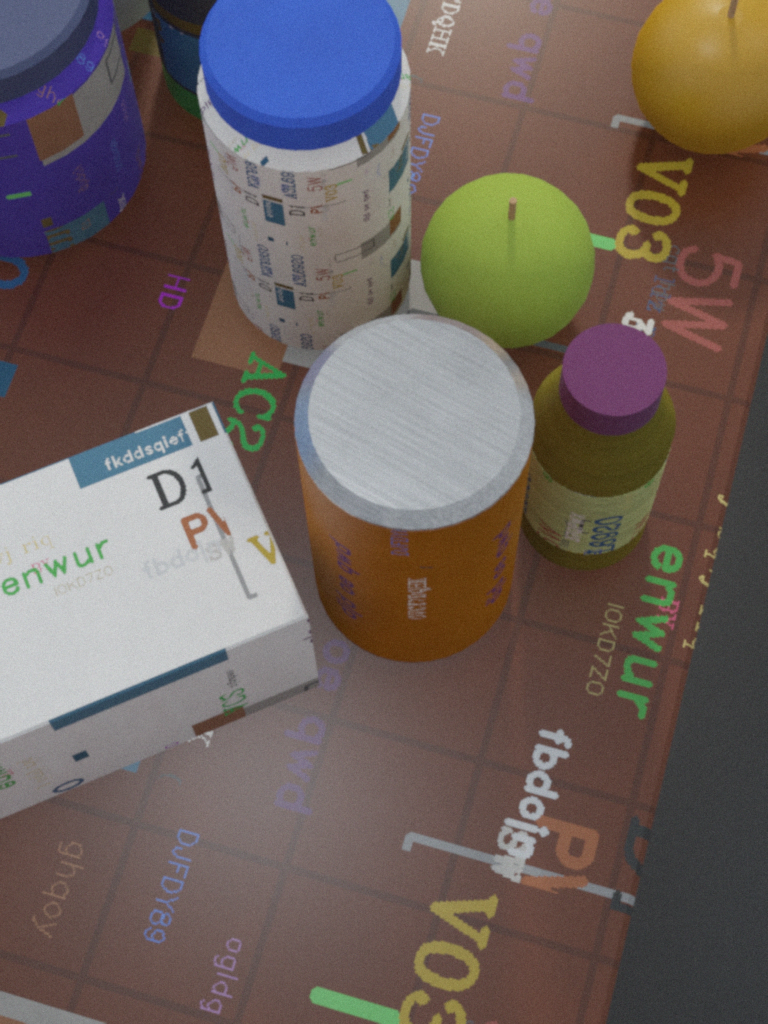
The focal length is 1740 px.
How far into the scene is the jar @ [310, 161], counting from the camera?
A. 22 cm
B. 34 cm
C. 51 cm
C.

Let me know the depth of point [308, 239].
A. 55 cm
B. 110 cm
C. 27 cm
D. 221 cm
A.

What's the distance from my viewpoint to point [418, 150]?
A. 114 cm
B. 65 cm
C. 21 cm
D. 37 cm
B.

